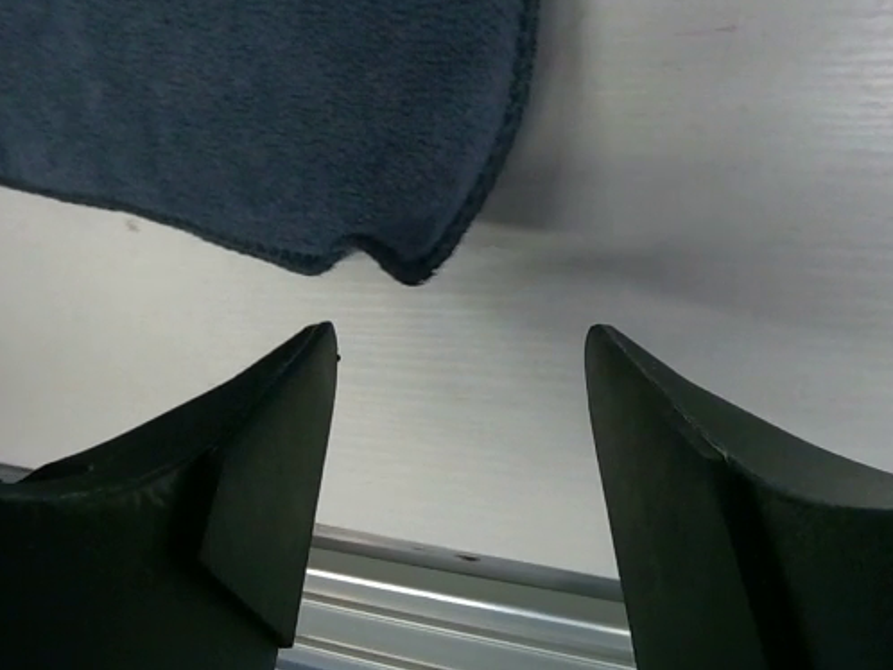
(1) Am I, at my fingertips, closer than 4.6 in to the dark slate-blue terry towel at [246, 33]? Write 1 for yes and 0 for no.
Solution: 1
